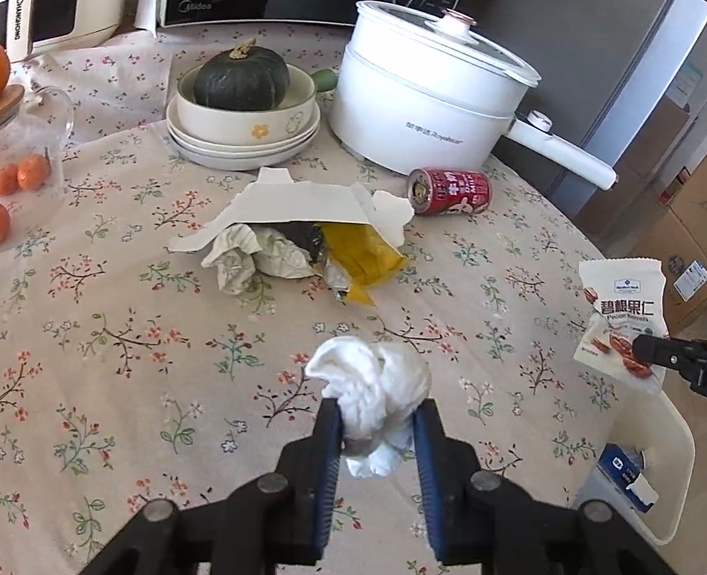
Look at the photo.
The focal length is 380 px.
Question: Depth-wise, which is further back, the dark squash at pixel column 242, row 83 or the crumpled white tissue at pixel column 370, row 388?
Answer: dark squash

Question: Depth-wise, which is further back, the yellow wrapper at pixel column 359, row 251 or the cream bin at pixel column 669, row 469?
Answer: cream bin

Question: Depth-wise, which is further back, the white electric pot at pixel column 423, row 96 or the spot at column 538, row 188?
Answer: spot at column 538, row 188

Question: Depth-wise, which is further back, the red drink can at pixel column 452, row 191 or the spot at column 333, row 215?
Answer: red drink can at pixel column 452, row 191

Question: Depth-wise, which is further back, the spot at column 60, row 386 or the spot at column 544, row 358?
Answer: spot at column 544, row 358

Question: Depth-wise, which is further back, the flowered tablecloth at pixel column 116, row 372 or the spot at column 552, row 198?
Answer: spot at column 552, row 198

